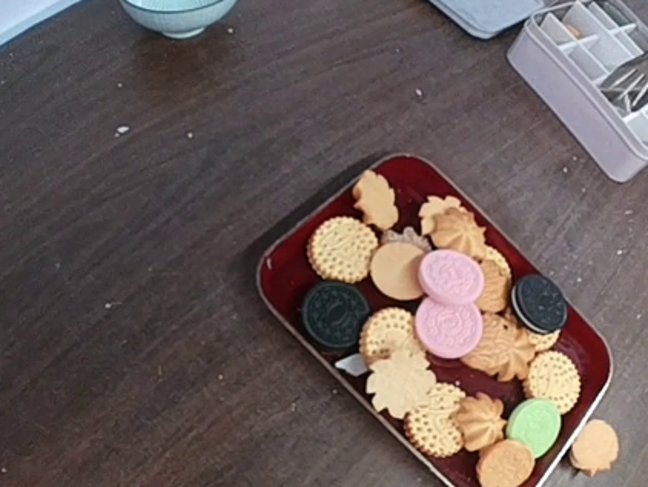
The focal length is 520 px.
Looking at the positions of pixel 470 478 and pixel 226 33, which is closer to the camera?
pixel 470 478

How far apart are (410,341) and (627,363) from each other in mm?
198

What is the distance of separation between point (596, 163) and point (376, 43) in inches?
9.41

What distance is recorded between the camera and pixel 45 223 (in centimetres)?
34.3

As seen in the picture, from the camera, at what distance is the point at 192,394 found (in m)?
0.31

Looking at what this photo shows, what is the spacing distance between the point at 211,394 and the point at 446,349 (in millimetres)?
152

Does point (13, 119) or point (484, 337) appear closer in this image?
point (484, 337)

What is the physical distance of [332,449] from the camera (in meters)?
0.31

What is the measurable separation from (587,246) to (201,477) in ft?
1.16

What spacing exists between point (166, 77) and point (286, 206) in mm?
160

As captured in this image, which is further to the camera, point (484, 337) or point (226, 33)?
point (226, 33)

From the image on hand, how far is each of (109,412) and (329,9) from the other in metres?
0.40

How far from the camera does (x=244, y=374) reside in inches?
12.61

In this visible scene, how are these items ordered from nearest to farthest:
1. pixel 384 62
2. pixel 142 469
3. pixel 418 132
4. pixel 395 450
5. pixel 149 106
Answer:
pixel 142 469
pixel 395 450
pixel 149 106
pixel 418 132
pixel 384 62

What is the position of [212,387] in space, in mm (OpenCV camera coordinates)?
(-72, 90, 314)

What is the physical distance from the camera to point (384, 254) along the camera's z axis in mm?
349

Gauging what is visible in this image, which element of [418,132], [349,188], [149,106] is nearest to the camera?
[349,188]

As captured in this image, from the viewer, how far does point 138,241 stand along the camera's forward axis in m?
0.35

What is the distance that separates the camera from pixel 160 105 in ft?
1.31

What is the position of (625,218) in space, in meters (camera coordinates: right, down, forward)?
(0.280, -0.029, 0.427)

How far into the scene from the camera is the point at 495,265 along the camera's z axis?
361 millimetres

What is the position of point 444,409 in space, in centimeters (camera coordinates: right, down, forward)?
(7.7, 10.6, 31.3)

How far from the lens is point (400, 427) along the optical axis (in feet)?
1.03
